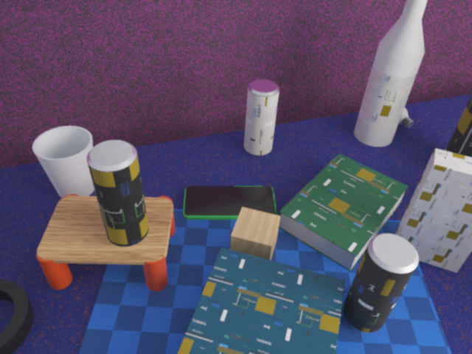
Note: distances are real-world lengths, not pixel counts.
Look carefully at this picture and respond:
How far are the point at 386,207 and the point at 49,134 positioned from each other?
21.03 inches

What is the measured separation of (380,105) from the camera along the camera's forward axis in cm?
73.9

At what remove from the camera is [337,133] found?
82.4 centimetres

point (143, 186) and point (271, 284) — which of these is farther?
point (143, 186)

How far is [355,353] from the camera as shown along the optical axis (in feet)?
1.59

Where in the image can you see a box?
[441,212]

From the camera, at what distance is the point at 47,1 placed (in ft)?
2.29

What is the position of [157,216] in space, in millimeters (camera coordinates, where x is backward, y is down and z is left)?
(-553, 54, 107)

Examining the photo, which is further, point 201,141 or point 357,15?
point 357,15

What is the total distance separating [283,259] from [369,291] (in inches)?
6.02

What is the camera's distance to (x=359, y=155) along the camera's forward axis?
774 millimetres

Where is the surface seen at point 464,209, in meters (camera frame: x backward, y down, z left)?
(-0.508, 0.040, -0.286)

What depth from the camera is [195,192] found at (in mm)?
667

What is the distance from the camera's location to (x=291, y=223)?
23.77 inches

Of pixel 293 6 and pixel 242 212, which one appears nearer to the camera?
pixel 242 212

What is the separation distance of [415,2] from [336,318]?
49.8 centimetres

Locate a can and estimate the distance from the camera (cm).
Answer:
(119, 192), 44.5 cm

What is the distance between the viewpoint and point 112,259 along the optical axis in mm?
498

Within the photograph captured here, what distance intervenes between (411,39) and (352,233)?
33.8 centimetres
